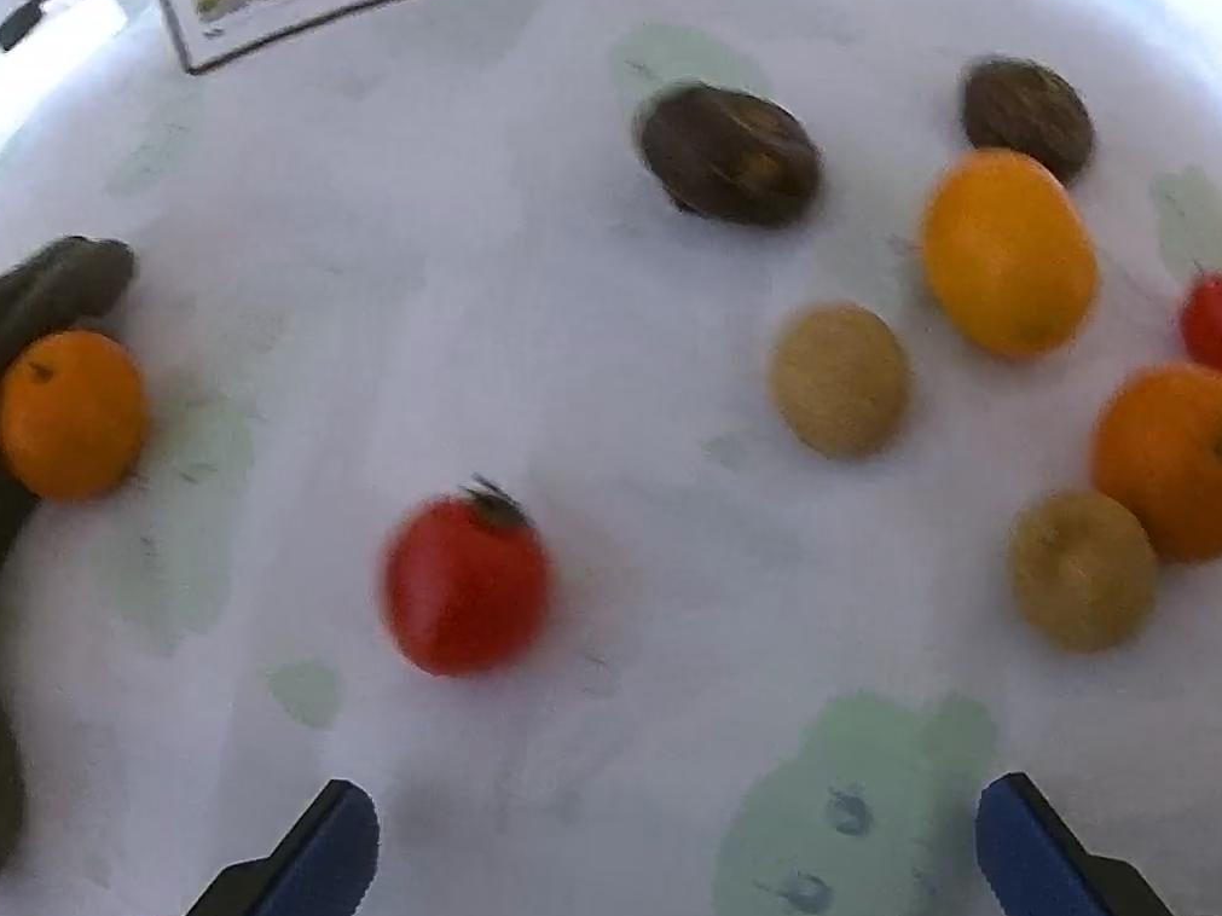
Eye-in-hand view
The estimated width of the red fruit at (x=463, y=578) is 3 cm.
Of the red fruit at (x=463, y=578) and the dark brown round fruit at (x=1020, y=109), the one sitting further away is the dark brown round fruit.
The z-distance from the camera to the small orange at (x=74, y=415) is 12 cm.
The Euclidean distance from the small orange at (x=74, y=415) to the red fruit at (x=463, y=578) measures 11 cm.
